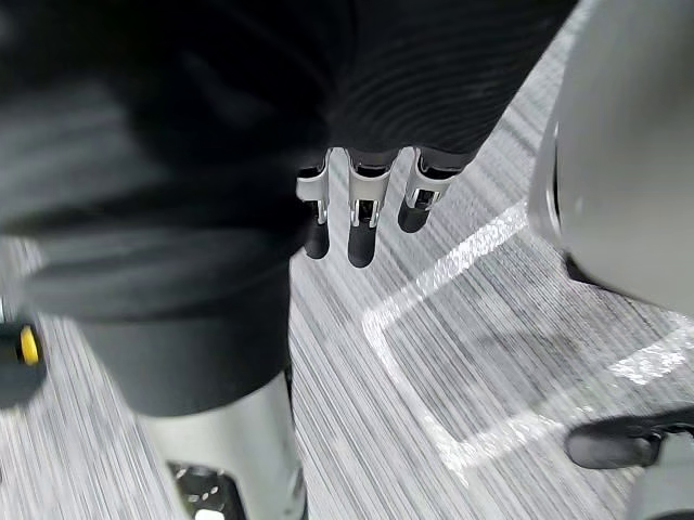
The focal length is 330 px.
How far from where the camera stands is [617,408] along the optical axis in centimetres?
43.5

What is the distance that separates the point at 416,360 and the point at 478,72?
53.7 cm

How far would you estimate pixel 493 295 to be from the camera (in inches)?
20.08

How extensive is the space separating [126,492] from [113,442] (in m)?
0.141

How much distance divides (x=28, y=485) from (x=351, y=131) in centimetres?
182.8

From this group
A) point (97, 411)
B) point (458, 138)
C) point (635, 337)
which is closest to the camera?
point (458, 138)

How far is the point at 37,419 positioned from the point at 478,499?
1.514 m

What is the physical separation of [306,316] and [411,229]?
0.516 meters

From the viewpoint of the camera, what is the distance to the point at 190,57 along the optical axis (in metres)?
0.045

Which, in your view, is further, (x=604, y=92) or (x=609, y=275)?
(x=609, y=275)

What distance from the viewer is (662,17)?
11.0cm

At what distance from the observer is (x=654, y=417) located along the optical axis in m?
0.414

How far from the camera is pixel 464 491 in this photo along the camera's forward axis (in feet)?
1.673

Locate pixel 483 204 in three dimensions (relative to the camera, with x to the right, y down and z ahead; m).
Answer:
(0.233, -0.111, 0.525)

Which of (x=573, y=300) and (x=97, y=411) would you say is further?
(x=97, y=411)

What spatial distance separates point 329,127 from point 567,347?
1.745ft

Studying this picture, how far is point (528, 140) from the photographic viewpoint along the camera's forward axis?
50.0cm

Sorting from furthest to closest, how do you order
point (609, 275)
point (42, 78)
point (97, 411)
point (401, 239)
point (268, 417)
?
point (97, 411) → point (401, 239) → point (609, 275) → point (268, 417) → point (42, 78)

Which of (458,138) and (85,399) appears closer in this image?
(458,138)

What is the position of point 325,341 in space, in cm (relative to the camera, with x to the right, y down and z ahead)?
(-2.3, 13.5, 64.4)

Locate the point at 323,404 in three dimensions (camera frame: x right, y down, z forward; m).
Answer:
(-0.027, 0.256, 0.636)

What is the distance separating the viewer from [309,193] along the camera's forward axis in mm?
133

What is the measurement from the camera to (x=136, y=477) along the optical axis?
883 mm
